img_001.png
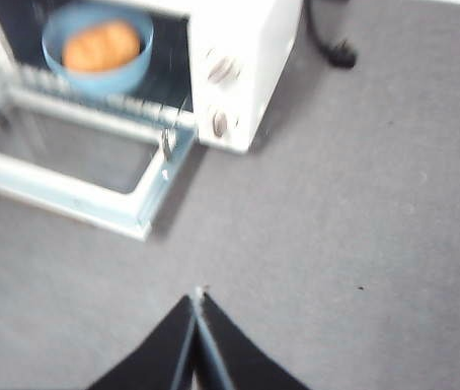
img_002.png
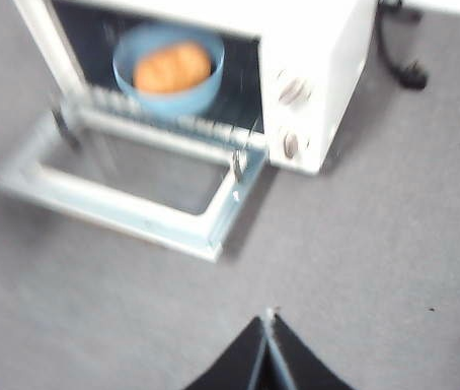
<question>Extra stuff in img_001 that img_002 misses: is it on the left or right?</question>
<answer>right</answer>
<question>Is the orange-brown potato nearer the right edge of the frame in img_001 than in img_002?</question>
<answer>no</answer>
